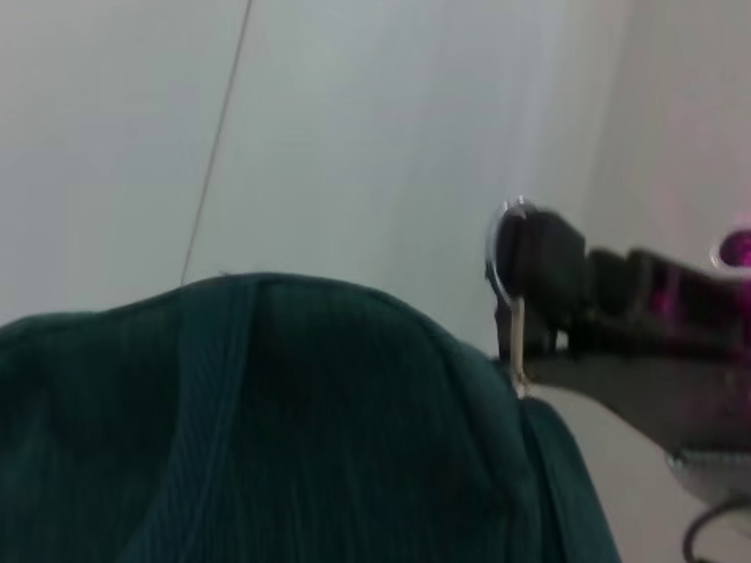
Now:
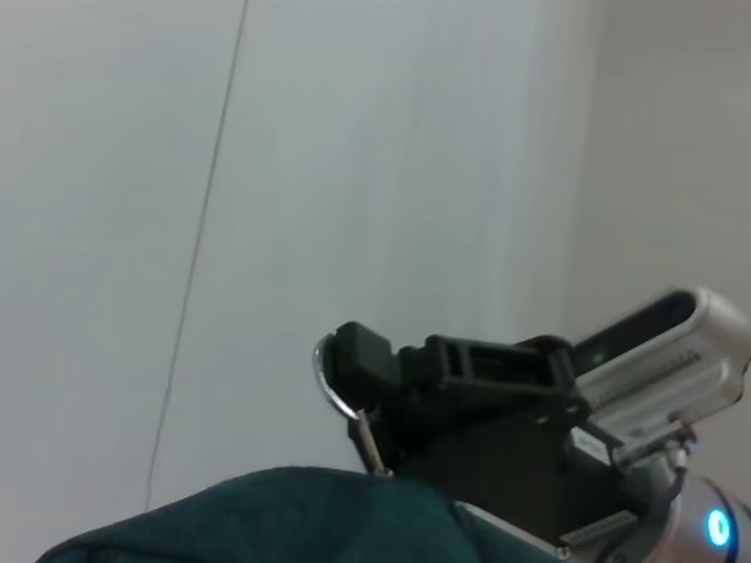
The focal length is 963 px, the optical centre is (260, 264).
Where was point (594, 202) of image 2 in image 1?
[628, 114]
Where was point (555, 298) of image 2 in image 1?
[578, 212]
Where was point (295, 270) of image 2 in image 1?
[321, 162]
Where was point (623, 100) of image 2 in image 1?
[667, 7]
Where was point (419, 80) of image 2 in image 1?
out of view
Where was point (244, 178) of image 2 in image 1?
[275, 57]
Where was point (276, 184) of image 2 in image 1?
[307, 67]
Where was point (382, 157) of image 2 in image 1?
[419, 48]
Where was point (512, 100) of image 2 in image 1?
out of view
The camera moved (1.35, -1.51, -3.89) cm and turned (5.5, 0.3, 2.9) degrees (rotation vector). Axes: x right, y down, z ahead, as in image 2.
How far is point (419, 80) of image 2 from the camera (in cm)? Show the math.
Same point in image 1: out of view, so can't triangulate
Depth: about 96.8 cm
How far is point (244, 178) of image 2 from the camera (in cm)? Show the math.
Same point in image 1: (275, 57)
Lens distortion: small
Without the rotation = (275, 57) rotated by (-5.5, -0.3, -2.9) degrees = (262, 152)
Disparity in y = 152 - 178 = -26 px
Pixels from centre = 152 - 264 = -112 px
Depth = (focal length * move down - pixels from centre * move ahead) / disparity = (963 * (-1.51) - (-112) * (-3.89)) / (-26) = (-1454.13 - 435.68) / (-26) = -1889.81 / (-26) = 72.7 cm
